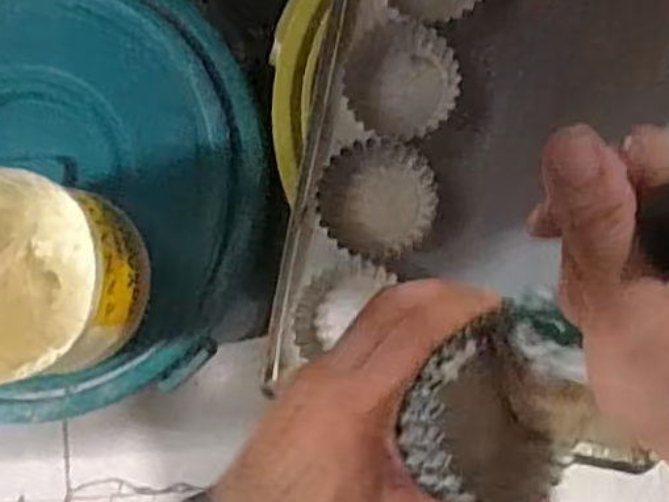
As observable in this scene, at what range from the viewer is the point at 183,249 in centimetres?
71.1

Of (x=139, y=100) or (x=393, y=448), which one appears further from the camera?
(x=139, y=100)

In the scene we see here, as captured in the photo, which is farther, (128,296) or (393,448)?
(128,296)

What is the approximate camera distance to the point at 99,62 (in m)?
0.720

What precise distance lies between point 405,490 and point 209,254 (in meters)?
0.397

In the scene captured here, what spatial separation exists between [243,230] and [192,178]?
6.5 cm

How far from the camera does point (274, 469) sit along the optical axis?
0.361 metres

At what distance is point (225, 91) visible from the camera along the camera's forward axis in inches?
27.50

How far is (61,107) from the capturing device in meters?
0.726

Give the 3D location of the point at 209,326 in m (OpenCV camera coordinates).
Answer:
(-0.111, 0.068, 0.711)

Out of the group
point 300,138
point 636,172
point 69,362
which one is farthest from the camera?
point 300,138

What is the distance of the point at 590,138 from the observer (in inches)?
9.02

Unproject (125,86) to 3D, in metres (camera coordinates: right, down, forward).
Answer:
(-0.186, -0.148, 0.717)

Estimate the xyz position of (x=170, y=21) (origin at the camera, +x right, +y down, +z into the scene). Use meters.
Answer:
(-0.145, -0.203, 0.705)

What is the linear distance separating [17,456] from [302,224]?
80.8cm

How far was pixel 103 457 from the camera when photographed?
1240 millimetres

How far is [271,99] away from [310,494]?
436 mm

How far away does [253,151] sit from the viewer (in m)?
0.706

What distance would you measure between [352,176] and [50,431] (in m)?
0.806

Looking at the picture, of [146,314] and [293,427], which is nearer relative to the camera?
[293,427]

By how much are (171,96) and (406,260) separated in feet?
0.851

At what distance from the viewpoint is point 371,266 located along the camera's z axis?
2.116 feet

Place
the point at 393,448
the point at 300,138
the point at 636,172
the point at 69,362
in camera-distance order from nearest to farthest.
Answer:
the point at 636,172 < the point at 393,448 < the point at 69,362 < the point at 300,138
